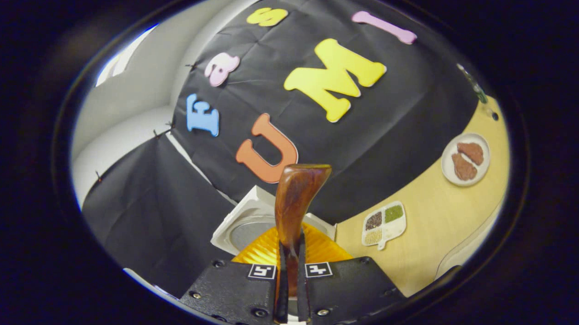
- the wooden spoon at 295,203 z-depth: 9 cm.
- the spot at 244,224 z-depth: 26 cm.
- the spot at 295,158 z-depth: 64 cm.
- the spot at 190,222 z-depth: 74 cm.
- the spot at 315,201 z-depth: 65 cm.
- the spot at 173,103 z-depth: 74 cm.
